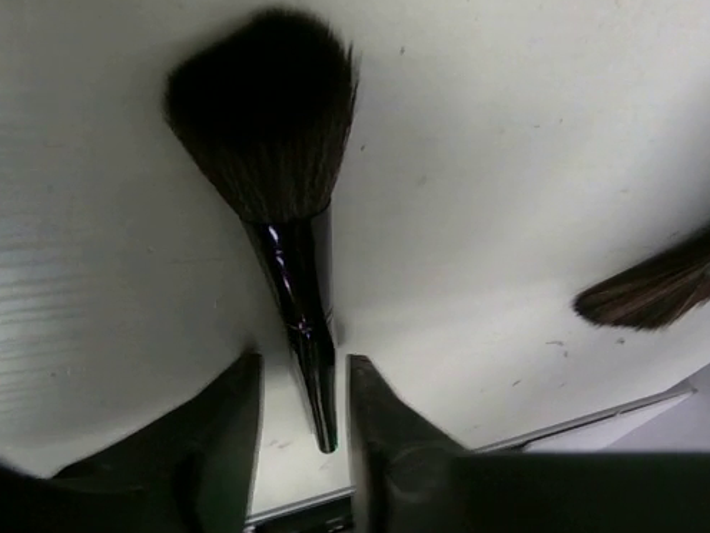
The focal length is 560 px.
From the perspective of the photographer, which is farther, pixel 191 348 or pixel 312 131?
pixel 191 348

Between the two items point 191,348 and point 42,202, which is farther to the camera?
point 191,348

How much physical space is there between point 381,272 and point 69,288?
6.8cm

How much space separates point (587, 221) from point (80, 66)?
12.9 centimetres

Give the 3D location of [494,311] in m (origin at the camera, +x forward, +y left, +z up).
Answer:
(0.181, -0.044, -0.015)

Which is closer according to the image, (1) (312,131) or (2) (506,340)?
(1) (312,131)

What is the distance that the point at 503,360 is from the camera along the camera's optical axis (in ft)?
0.74

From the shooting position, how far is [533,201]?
135mm

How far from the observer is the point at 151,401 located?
14.3 centimetres

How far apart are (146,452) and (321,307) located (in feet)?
0.17

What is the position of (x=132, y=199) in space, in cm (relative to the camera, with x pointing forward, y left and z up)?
(8.7, 3.5, 1.0)

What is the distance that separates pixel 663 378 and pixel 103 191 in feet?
1.36

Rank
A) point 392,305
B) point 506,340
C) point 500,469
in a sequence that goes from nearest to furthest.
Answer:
point 500,469, point 392,305, point 506,340

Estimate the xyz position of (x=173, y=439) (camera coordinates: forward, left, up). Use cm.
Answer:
(8.4, 2.8, -2.7)

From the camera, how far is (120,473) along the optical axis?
67 mm

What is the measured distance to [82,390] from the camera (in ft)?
0.41

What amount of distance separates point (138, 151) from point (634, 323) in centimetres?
20.0

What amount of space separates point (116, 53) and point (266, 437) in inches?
6.23

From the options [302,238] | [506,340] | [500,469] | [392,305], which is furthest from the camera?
[506,340]

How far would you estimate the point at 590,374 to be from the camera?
30.7 cm

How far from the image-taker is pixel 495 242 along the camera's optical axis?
0.14 metres

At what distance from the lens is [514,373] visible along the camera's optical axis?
0.814 feet

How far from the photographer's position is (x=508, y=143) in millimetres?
113
